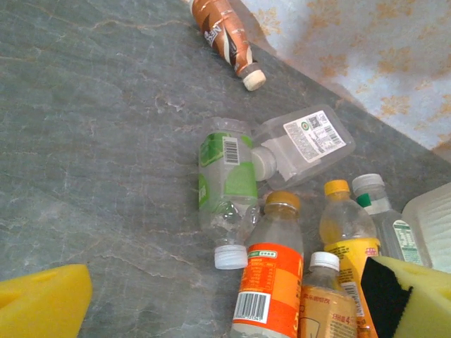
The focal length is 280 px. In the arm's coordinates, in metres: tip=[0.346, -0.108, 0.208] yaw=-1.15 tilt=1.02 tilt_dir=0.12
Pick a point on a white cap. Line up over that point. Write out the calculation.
White cap: pixel (230, 257)
Spot straight below the gripper: (136, 302)
Offset right in the image ≈ 0.075 m
Offset up in the image ≈ 0.039 m
Image right, in the arm's axes = (cos(yaw), sin(yaw)) = (cos(-1.15), sin(-1.15)) = (0.408, -0.913)
Image up, in the arm's axes = (-sin(yaw), cos(yaw)) = (0.913, 0.408)
Move = offset right · image right + offset up · image up = 0.075 · (0.408, -0.913) + 0.039 · (0.913, 0.408) = (0.066, -0.053) m
New position = tip + move = (0.346, -0.108) + (0.066, -0.053) = (0.412, -0.161) m
Length of the move = √(0.066² + (-0.053)²) = 0.085 m
Already lined up (within 0.02 m)? 0.085 ≥ 0.02, so no
